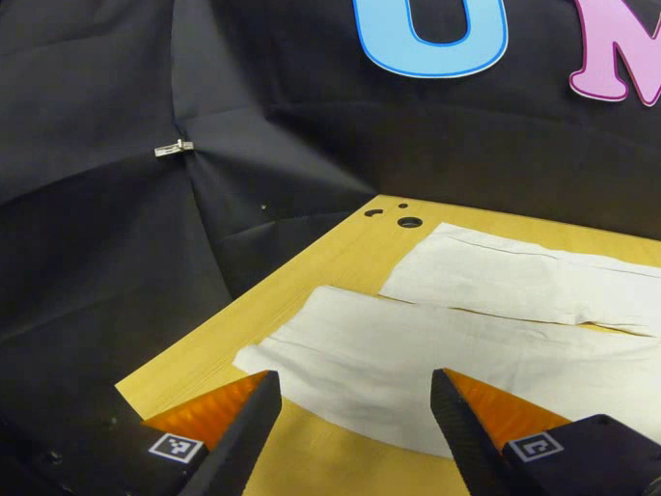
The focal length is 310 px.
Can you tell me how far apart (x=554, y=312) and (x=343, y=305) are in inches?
12.11

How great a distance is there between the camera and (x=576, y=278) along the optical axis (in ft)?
1.284

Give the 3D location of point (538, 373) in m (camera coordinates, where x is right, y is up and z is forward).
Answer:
(0.228, -0.164, 0.261)

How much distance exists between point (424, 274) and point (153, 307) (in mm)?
696

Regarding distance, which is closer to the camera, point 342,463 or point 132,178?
point 342,463

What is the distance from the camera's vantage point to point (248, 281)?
87.8 centimetres

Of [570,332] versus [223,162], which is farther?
[223,162]

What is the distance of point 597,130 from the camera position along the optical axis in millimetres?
362

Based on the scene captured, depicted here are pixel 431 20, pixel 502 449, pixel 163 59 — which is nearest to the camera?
pixel 502 449

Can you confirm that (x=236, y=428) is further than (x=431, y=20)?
No

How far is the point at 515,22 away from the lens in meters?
0.312

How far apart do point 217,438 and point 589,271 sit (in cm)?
58.1

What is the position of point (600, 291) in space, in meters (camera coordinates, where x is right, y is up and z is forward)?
(0.424, -0.086, 0.347)

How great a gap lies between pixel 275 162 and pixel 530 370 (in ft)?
2.379

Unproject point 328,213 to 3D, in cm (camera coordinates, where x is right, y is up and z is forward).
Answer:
(-0.6, 10.3, 81.7)

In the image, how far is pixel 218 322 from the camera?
17.00 inches

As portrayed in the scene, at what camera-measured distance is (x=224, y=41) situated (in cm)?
60.2

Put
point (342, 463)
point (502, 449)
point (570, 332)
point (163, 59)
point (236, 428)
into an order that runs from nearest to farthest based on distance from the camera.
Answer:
point (502, 449), point (236, 428), point (342, 463), point (570, 332), point (163, 59)

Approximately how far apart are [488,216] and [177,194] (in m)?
0.759

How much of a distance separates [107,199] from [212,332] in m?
0.480

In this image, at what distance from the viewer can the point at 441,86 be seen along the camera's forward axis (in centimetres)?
48.1

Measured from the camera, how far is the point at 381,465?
212 mm

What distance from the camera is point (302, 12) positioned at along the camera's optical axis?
484mm
